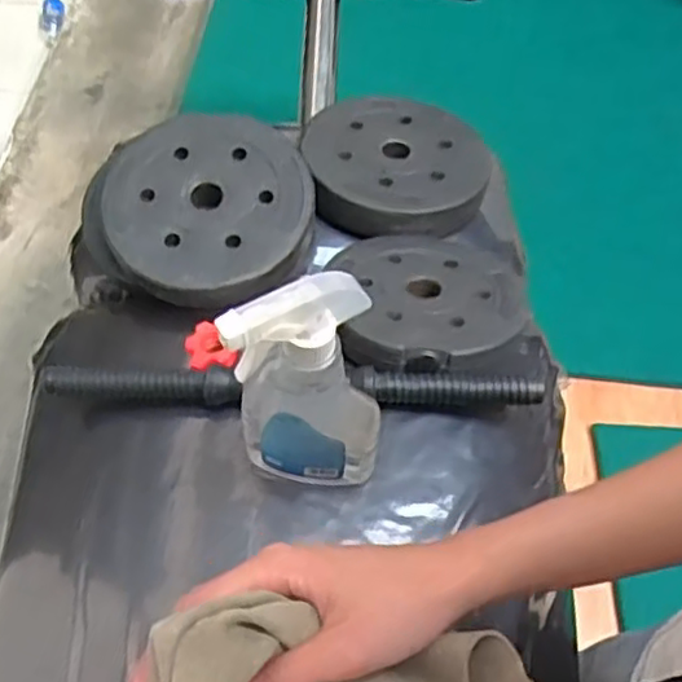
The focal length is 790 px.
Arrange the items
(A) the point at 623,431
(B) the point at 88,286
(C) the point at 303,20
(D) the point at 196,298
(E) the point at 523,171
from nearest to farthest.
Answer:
(D) the point at 196,298, (B) the point at 88,286, (C) the point at 303,20, (A) the point at 623,431, (E) the point at 523,171

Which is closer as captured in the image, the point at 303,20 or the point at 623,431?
the point at 303,20

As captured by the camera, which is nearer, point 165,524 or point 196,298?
point 165,524

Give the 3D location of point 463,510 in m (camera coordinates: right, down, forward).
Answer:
(0.093, 0.129, 0.601)

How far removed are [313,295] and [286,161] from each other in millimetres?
316

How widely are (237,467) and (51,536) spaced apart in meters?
0.15

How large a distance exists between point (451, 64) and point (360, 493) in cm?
115.0

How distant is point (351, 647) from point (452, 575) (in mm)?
52

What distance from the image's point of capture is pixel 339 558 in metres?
0.32

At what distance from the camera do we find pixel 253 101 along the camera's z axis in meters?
1.46

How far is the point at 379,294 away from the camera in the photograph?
669 millimetres

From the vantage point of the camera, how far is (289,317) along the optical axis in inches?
16.66

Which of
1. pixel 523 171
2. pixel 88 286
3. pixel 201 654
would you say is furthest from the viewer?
pixel 523 171

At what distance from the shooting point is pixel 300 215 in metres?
0.70

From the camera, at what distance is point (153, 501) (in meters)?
0.59

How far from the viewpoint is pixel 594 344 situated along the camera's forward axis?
1809 millimetres

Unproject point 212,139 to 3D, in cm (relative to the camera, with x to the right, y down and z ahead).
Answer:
(-11.1, -17.5, 68.7)

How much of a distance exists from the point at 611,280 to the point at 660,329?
0.582ft

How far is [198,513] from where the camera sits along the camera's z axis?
0.59 metres

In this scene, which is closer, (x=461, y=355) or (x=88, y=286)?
(x=461, y=355)

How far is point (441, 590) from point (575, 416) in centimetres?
114.9

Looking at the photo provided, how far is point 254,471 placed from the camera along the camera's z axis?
608 mm

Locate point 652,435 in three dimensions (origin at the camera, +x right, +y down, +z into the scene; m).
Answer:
(0.535, 0.163, 1.381)
